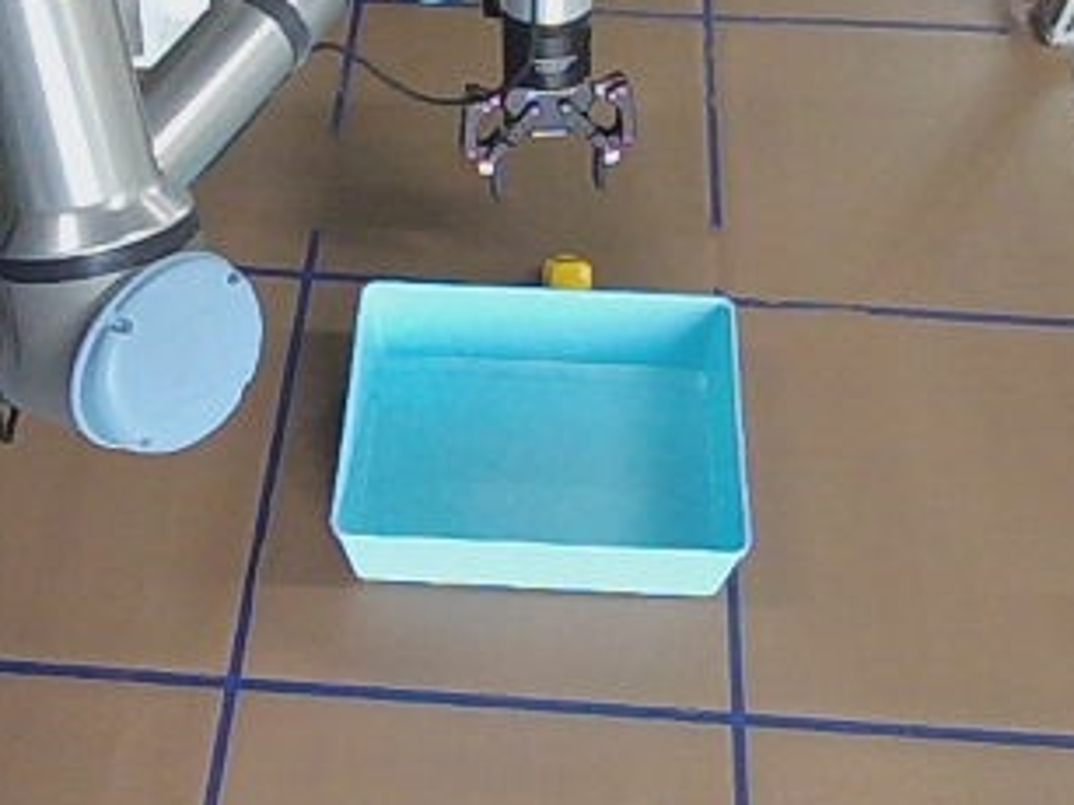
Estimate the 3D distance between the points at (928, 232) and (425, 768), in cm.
72.1
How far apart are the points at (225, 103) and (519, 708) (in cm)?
51.1
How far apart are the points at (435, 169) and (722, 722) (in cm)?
62.3
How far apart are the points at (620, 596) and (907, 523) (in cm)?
25.9
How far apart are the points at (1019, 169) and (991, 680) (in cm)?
56.0
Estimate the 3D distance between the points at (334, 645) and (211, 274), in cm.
43.9
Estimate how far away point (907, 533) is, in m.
1.098
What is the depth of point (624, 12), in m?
1.473
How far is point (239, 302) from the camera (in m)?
0.733
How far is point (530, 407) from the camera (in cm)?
116.1
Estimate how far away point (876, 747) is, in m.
0.994
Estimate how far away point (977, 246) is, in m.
1.275
